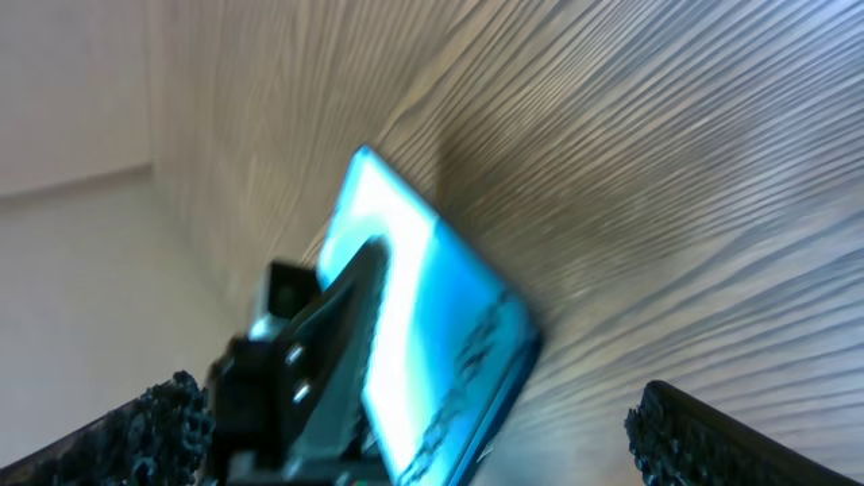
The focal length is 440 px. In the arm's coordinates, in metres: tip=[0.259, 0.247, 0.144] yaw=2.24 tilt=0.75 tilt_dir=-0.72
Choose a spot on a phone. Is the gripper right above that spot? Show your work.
Phone: pixel (454, 344)
Where the gripper would land: (492, 344)
Error right in the image: about -0.013 m
Error up in the image: about -0.009 m
Image right, in the arm's axes = (cos(yaw), sin(yaw)) = (cos(2.24), sin(2.24)) = (-0.620, 0.784)
Image up, in the arm's axes = (-sin(yaw), cos(yaw)) = (-0.784, -0.620)
Move = error right * image right + error up * image up = -0.013 * (-0.620, 0.784) + (-0.009) * (-0.784, -0.620) = (0.015, -0.005) m
Goal = tip + move = (0.259, 0.247) + (0.015, -0.005) = (0.274, 0.242) m
Distance to move = sqrt(0.015^2 + (-0.005)^2) = 0.016 m
Lined up (within 0.02 m)? 0.016 < 0.02, so yes
